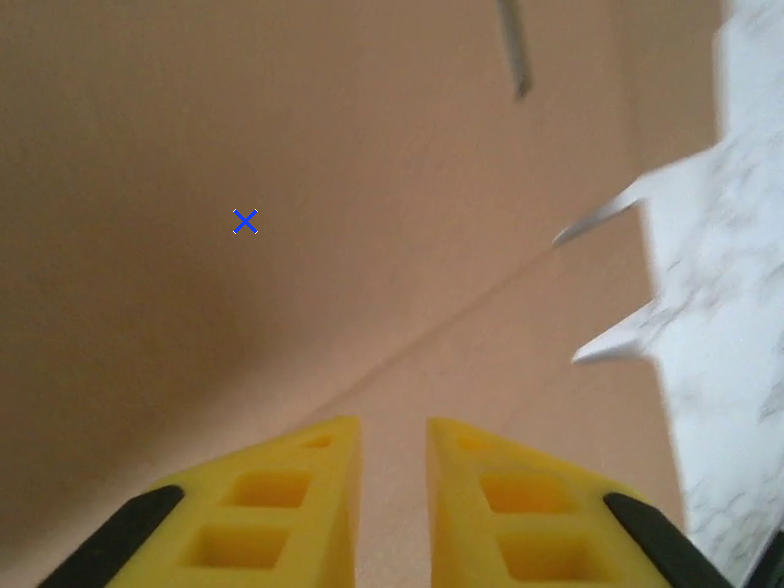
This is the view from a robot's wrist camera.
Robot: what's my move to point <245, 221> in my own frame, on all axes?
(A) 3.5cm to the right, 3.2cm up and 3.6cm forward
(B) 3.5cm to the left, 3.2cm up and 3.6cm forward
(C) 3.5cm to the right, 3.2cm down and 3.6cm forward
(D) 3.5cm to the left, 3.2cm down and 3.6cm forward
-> B
